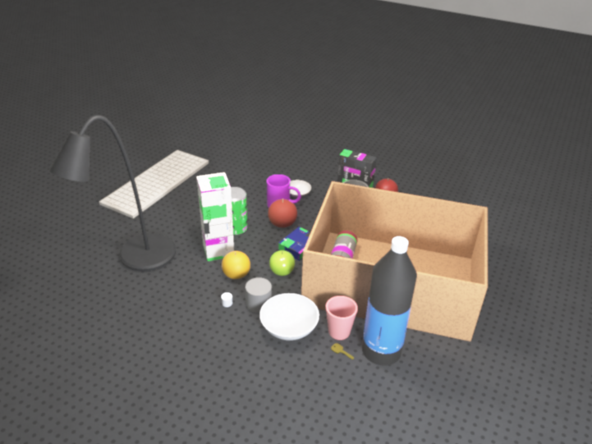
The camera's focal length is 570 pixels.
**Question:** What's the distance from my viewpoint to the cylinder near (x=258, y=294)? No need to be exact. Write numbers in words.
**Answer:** One hundred thirty-two centimetres

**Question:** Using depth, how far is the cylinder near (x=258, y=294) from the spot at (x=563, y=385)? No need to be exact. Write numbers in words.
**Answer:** Sixty-nine centimetres

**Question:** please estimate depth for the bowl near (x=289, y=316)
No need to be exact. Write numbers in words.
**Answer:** One hundred thirty-three centimetres

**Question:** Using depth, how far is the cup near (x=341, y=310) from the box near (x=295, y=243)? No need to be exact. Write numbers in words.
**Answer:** Twenty-eight centimetres

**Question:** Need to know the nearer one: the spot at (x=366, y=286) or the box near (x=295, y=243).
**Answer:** The spot at (x=366, y=286)

